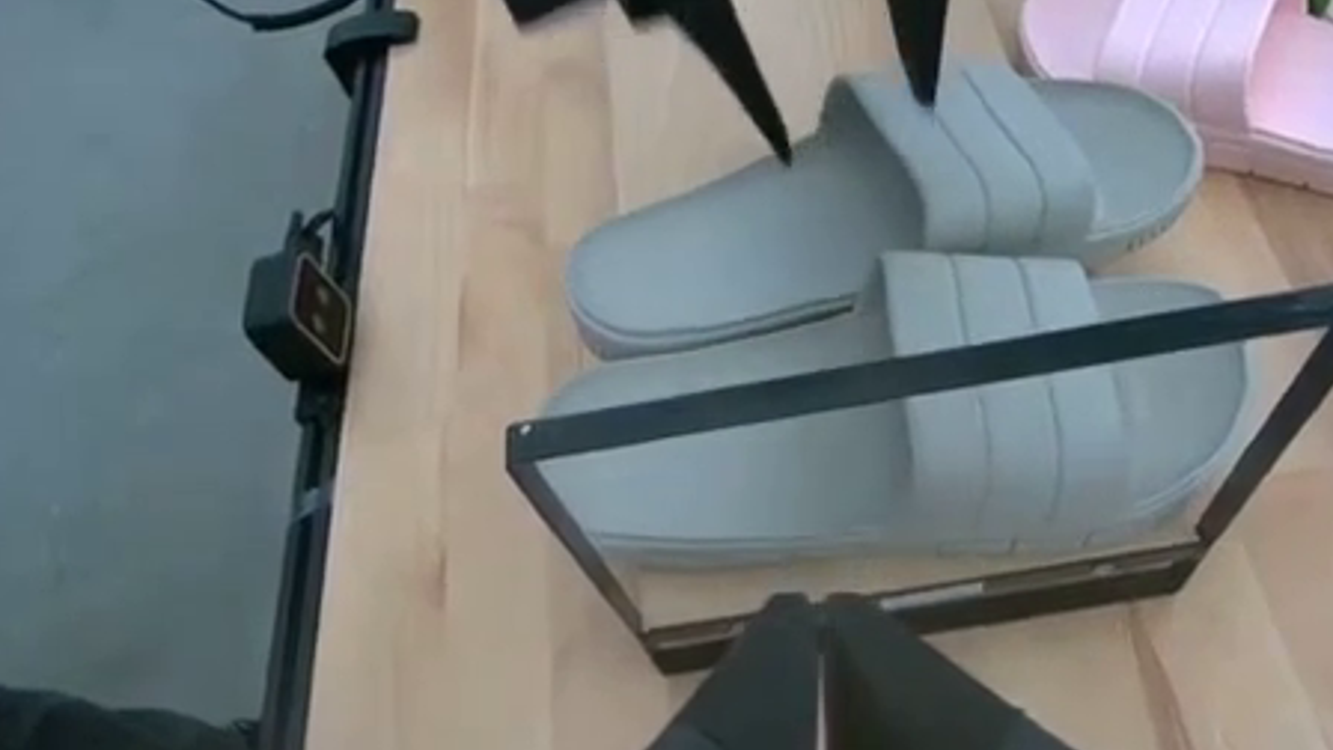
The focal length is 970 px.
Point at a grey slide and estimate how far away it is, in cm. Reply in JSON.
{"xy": [1045, 168], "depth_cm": 36.2}
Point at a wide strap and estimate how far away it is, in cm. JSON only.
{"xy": [1203, 1], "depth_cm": 45.5}
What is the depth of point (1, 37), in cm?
243.0
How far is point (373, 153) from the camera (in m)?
0.579
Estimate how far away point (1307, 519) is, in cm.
38.1
